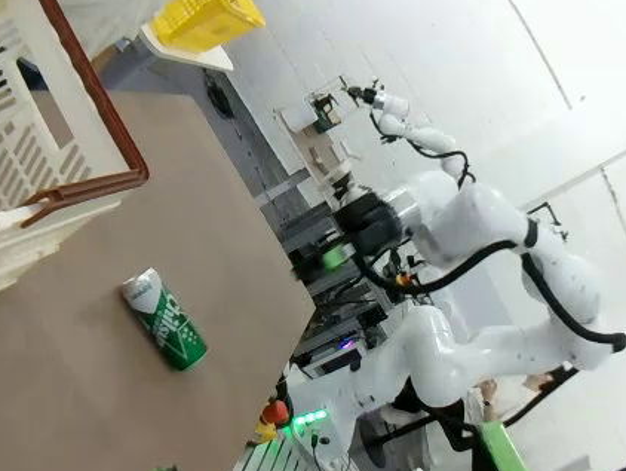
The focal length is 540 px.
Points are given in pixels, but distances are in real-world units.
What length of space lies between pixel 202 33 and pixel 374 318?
2137mm

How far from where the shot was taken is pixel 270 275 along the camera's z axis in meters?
1.123

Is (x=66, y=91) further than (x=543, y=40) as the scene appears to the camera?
No

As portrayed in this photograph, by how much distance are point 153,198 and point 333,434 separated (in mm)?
643

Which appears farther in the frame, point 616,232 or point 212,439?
point 616,232

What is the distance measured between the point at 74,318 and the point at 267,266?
604 mm

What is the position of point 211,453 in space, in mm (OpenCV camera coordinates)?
(-133, 282, 649)

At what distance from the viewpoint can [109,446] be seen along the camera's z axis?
50.4cm

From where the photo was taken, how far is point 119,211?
74.2cm

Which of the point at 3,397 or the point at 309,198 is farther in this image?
the point at 309,198

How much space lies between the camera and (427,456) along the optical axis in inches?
151.90

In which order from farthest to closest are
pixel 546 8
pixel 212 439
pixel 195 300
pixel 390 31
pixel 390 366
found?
pixel 390 31 > pixel 546 8 > pixel 390 366 > pixel 195 300 > pixel 212 439

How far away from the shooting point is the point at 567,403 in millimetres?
3462

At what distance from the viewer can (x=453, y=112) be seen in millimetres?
4361

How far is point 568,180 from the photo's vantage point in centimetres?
412.2

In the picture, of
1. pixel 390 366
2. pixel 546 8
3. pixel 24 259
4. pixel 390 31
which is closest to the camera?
pixel 24 259

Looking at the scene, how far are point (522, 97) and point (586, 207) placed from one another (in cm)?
105.5

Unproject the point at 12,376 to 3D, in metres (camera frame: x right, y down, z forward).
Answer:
(-0.284, 0.128, 0.439)

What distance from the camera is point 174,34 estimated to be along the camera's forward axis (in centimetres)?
120.7

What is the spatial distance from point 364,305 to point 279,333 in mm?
2102

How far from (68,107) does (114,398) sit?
1.042ft

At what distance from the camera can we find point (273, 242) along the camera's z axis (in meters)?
1.247

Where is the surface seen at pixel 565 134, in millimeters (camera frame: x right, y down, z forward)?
(2092, -872, 4082)
